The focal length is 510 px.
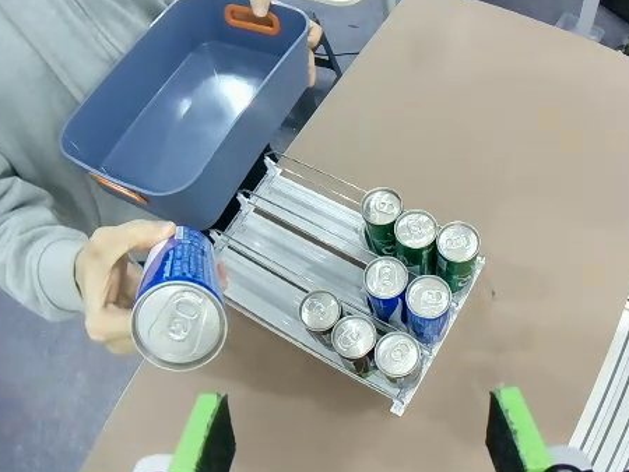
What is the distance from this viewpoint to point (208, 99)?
2.096 ft

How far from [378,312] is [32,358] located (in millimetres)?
1763

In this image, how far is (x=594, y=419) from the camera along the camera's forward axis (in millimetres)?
682

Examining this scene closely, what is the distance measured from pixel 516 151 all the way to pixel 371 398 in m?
0.451

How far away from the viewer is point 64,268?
0.409 meters

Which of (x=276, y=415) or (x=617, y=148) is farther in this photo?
(x=617, y=148)

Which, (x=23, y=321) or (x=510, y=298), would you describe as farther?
(x=23, y=321)

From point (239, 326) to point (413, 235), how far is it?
0.302m

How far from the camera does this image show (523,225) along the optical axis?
70.7 cm

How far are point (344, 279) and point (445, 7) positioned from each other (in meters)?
0.613

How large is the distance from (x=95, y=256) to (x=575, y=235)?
0.645m

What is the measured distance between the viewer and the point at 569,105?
30.72 inches

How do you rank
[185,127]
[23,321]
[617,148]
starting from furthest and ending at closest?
[23,321] > [617,148] > [185,127]

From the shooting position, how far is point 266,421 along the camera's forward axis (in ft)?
2.183

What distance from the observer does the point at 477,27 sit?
89.5cm

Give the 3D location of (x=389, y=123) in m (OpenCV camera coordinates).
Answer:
(0.124, -0.191, 0.830)

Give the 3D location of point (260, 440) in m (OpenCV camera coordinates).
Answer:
(-0.078, 0.282, 0.656)

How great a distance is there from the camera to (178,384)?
2.337 ft

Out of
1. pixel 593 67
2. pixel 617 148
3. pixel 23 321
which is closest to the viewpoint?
pixel 617 148

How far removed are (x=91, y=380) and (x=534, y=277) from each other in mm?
1633

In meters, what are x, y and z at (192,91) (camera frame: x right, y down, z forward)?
(-0.167, -0.194, 0.648)

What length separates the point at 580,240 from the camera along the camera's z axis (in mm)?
679

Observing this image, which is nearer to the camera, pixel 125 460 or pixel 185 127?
pixel 185 127
